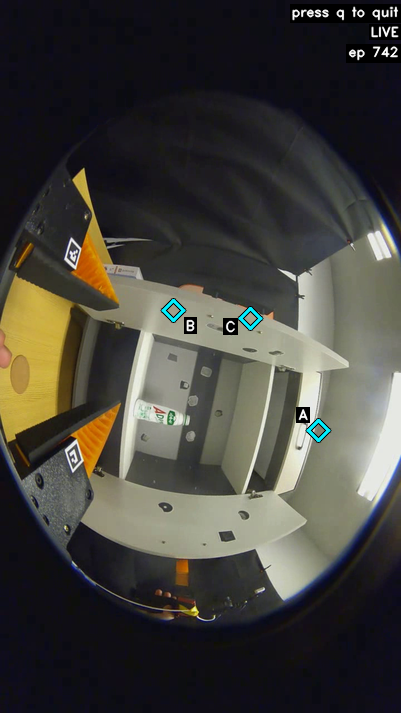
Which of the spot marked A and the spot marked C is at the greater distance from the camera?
The spot marked A
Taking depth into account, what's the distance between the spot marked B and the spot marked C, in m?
Approximately 0.138 metres
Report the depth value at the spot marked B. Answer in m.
Approximately 0.282 metres
